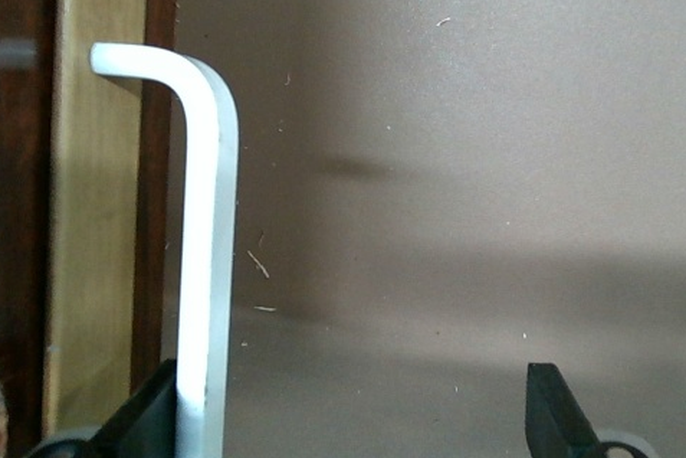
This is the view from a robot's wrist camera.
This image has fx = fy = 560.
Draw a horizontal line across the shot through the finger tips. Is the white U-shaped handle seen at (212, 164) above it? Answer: Yes.
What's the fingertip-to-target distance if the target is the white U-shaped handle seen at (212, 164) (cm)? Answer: 8.1 cm, roughly.
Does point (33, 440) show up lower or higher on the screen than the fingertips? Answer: In the photo, point (33, 440) appears lower than the fingertips.
